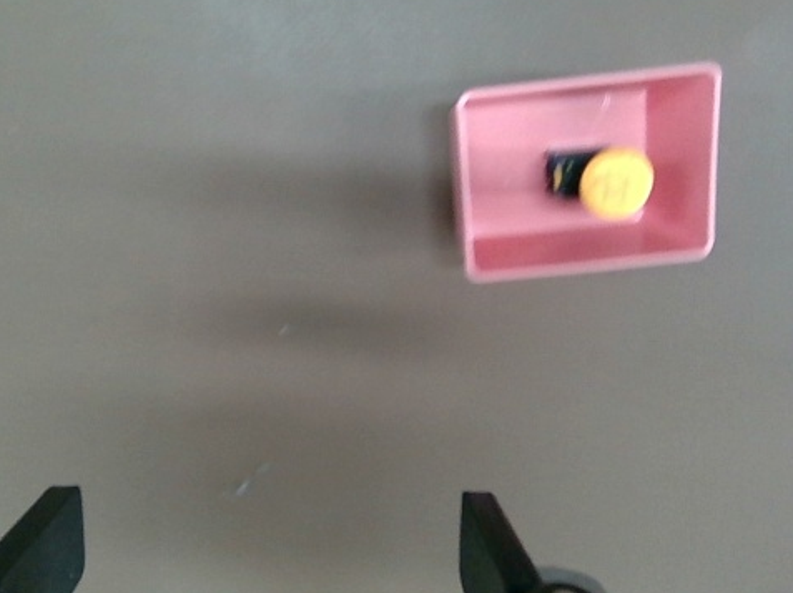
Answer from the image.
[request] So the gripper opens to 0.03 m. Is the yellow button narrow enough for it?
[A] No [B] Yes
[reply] A
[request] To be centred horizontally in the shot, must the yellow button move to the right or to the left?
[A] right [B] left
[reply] B
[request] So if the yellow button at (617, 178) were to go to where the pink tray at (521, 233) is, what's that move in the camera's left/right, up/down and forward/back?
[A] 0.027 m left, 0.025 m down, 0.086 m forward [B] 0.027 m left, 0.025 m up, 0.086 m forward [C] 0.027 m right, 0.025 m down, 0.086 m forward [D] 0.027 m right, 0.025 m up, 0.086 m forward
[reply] A
